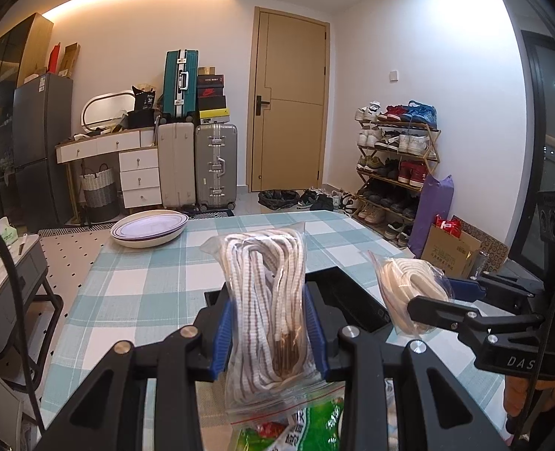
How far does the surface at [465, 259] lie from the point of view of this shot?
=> 0.89m
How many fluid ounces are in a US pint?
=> There are 16 US fluid ounces in a US pint.
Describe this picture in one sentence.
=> Robot grippers reach over a table holding a clear bag of pale, twisted items and a black container, in a room with suitcases, a door and a full shoe rack.
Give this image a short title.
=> Robot grippers at a table
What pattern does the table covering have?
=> It has a pale blue and white checked pattern.
